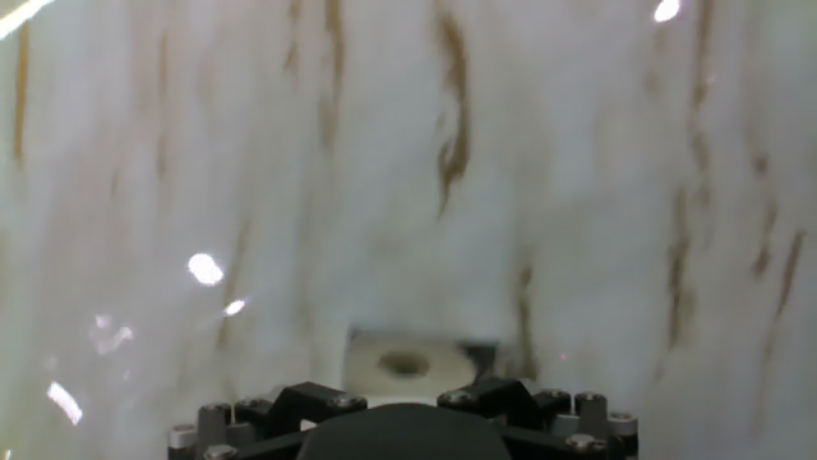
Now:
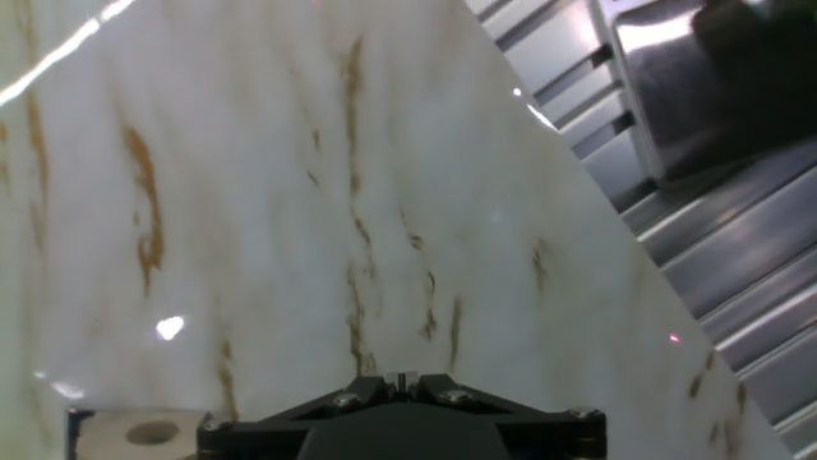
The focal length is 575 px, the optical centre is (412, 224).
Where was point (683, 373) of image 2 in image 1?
out of view
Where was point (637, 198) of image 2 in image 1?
out of view
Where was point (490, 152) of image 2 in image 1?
out of view
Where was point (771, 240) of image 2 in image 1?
out of view
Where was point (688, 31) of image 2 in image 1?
out of view
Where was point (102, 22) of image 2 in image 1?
out of view
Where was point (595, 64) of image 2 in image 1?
out of view
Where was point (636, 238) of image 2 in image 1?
out of view
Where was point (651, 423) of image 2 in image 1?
out of view
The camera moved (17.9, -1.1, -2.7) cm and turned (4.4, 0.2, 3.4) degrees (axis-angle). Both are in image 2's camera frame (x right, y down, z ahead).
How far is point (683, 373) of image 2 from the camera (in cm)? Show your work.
Same point in image 1: out of view, so can't triangulate
Depth by eye ≈ 34.2 cm
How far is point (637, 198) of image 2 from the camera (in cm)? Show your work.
Same point in image 1: out of view, so can't triangulate
Depth by eye ≈ 34.2 cm
